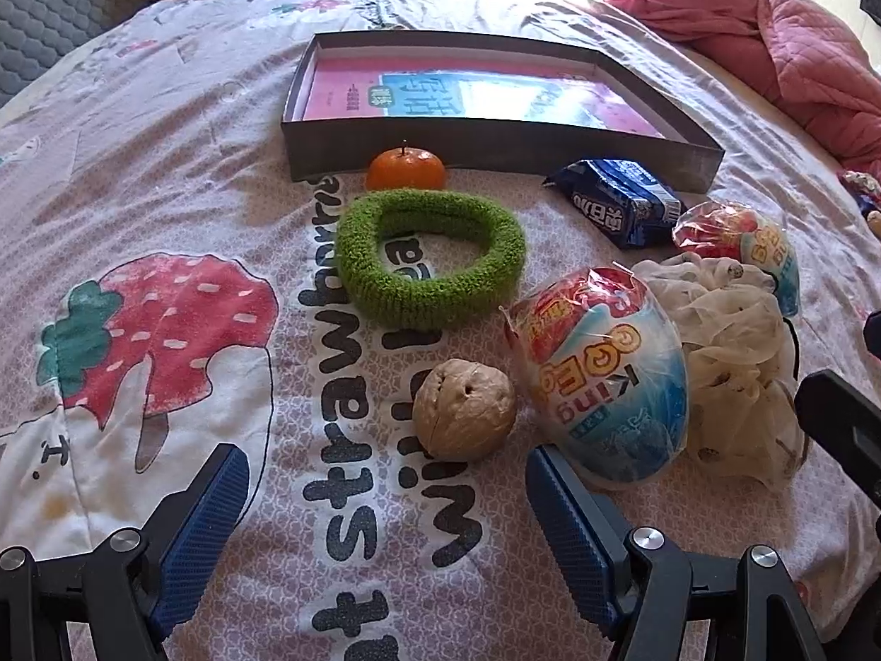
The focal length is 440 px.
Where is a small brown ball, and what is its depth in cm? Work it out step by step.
Position in the image: (467, 403)
Edge pixels: (414, 401), (513, 423)
Span in the image = √((513 - 414)² + (423 - 401)²) = 101 px
True span ≈ 3.1 cm
Depth = focal length · true span / span in the image = 440 · 3.1 / 101 = 13.5 cm
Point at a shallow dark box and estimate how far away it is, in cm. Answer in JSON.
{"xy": [682, 157], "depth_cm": 23.0}
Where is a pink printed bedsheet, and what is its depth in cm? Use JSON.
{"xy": [105, 288], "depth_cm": 17.3}
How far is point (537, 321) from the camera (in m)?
0.13
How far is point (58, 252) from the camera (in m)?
0.19
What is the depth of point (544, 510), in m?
0.10
